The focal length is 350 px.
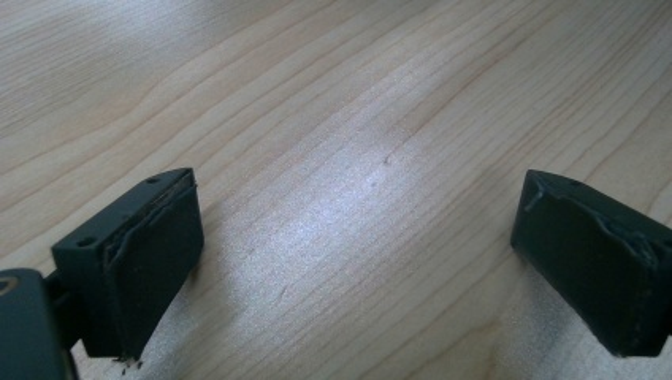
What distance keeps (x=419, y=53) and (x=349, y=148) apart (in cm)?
4.9

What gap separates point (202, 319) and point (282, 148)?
55 mm

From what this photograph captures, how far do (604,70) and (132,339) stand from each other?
0.551ft

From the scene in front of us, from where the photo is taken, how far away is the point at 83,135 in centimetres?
11.2

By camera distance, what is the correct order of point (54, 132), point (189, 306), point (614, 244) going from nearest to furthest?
point (614, 244) → point (189, 306) → point (54, 132)

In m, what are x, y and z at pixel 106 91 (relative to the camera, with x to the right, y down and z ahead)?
(-0.080, -0.035, 0.119)

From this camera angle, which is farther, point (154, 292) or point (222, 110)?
point (222, 110)

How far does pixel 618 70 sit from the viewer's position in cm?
12.7

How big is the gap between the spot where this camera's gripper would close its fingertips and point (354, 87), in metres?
0.040

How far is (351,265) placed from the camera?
97mm

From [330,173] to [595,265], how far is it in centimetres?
7.0

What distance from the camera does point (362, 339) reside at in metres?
0.090

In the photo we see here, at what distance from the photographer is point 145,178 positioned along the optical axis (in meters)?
0.105

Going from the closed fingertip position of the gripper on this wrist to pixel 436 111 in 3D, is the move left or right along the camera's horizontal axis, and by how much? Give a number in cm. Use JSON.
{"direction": "right", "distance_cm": 2.5}

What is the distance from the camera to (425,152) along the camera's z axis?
0.367 feet

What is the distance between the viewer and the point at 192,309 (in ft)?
0.300

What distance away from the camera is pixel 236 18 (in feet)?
0.439

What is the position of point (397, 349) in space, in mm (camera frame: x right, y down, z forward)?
(16, 41, 89)

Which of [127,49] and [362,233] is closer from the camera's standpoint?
[362,233]

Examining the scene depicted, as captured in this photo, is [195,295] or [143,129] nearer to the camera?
[195,295]

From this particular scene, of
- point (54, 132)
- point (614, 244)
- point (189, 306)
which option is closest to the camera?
point (614, 244)

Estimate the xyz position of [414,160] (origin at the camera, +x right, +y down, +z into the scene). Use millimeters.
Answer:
(25, -9, 110)

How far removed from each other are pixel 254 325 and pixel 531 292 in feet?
0.250

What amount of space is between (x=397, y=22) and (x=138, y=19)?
10.1 centimetres

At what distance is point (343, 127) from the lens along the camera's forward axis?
0.377 feet

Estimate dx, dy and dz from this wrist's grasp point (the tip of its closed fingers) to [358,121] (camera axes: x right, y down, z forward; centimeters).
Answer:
(-0.2, -2.5, 0.4)

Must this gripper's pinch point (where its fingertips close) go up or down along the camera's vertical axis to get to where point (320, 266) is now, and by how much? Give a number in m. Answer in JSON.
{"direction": "down", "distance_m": 0.020}
